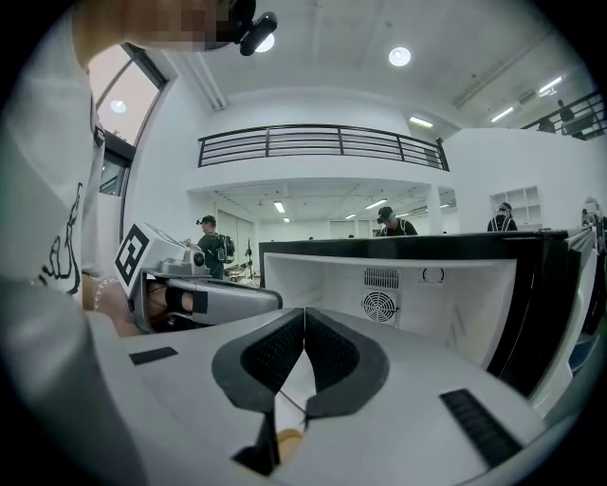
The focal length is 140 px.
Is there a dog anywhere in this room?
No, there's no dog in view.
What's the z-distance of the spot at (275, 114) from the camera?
8.5 feet
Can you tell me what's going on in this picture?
A fisheye view over a grey gripper with black jaws shows an open white compartment with a fan vent, a person close by on the left, and people in dark caps working in a bright white hall with a railed balcony.
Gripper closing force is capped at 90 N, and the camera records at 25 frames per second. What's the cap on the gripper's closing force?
The closing force is capped at 90 N.
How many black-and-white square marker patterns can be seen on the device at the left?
There is one marker pattern visible.
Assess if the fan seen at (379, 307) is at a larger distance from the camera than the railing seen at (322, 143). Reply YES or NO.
NO
